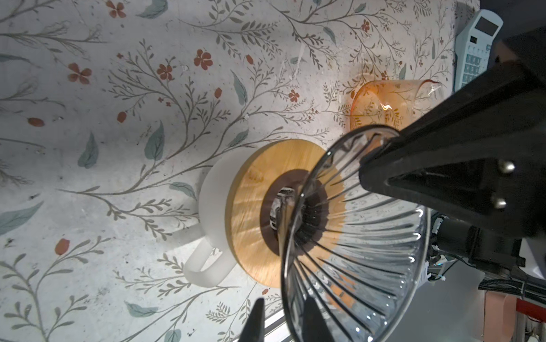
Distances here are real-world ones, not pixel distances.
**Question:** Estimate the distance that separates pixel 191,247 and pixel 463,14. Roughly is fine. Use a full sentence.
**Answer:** A straight line from pixel 191,247 to pixel 463,14 would be 656 mm long.

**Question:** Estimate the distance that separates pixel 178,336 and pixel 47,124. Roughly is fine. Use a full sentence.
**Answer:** A straight line from pixel 178,336 to pixel 47,124 would be 199 mm long.

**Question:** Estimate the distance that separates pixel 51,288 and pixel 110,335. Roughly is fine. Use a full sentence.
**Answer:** A straight line from pixel 51,288 to pixel 110,335 would be 58 mm long.

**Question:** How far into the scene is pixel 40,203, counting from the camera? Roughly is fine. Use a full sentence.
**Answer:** From the look of it, pixel 40,203 is 172 mm from the camera.

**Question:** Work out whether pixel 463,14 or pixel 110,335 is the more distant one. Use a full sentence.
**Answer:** Of pixel 463,14 and pixel 110,335, the one with the larger depth is pixel 463,14.

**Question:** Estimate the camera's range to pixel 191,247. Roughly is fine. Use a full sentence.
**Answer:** Pixel 191,247 sits 226 mm from the camera.

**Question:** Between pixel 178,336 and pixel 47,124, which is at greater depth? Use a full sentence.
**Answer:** Checking pixel 178,336 against pixel 47,124, the farther from the camera turns out to be pixel 178,336.

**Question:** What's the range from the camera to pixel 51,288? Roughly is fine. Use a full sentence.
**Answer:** Pixel 51,288 has a depth from the camera of 177 mm.

